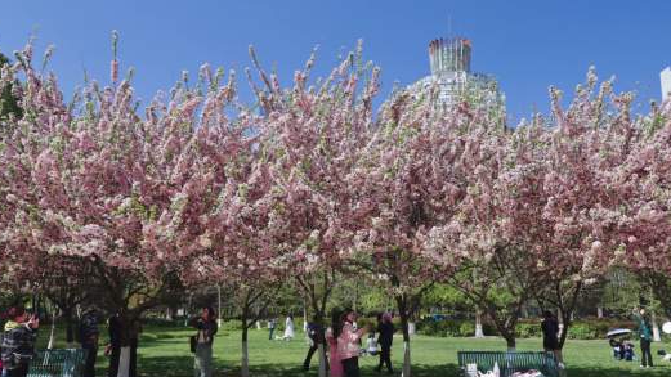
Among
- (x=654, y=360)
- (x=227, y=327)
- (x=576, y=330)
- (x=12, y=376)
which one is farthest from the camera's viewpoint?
(x=227, y=327)

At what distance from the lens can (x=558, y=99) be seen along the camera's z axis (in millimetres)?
11823

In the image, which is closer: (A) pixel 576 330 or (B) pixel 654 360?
(B) pixel 654 360

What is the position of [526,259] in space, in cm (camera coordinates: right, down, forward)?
(427, 158, 1241)

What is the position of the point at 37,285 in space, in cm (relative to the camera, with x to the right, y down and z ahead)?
(-711, 232, 1377)

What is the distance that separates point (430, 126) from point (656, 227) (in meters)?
5.00

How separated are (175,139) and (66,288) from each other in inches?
266

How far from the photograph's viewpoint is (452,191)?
11.8m

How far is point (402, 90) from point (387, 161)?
2.89 m

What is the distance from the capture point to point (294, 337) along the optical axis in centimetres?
3475

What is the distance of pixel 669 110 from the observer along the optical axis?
1240cm

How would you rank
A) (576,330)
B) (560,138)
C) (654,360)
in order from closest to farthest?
(560,138) < (654,360) < (576,330)

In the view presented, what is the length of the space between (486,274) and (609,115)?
14.9ft

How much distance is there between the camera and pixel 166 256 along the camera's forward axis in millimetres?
9868

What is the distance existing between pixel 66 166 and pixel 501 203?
8.20 meters

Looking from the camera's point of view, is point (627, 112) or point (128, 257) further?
point (627, 112)

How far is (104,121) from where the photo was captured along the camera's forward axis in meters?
11.1

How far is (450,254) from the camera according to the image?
10.5 metres

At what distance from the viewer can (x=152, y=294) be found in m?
14.8

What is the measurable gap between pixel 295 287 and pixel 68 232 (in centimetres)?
610

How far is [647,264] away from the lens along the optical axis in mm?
10810

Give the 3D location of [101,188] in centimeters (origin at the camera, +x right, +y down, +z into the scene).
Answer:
(-424, 0, 1044)

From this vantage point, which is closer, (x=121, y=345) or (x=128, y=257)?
(x=128, y=257)
